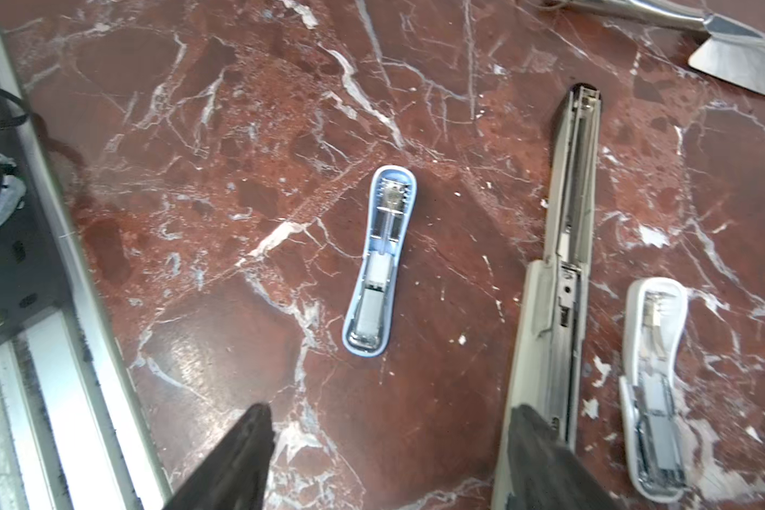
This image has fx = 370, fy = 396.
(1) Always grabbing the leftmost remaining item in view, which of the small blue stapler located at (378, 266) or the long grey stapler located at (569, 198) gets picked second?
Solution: the long grey stapler
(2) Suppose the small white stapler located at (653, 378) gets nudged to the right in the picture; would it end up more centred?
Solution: no
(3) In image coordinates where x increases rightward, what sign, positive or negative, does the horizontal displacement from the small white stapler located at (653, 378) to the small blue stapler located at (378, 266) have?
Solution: negative
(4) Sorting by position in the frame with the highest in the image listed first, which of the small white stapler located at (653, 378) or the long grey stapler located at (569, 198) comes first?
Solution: the long grey stapler
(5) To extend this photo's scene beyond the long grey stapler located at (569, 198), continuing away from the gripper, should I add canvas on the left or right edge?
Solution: right
